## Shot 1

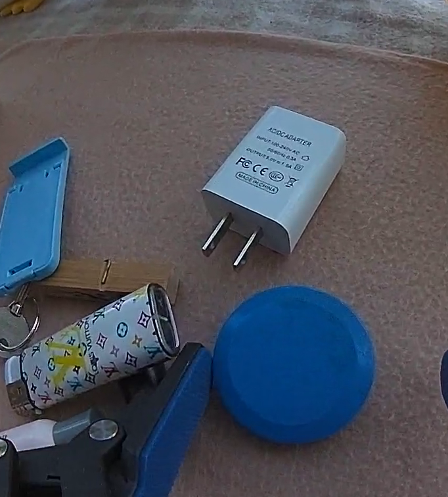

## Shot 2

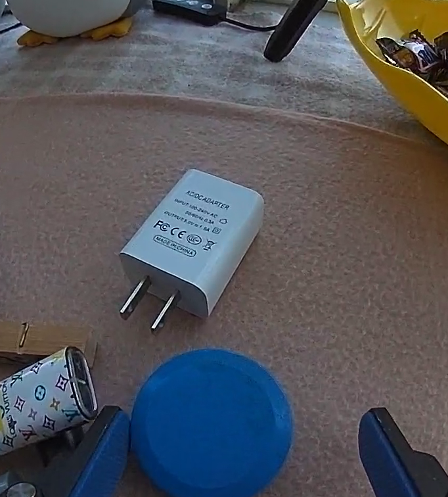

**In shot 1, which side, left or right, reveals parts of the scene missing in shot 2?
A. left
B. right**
A. left

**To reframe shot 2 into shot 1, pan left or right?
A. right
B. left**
B. left

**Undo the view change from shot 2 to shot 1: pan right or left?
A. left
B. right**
B. right

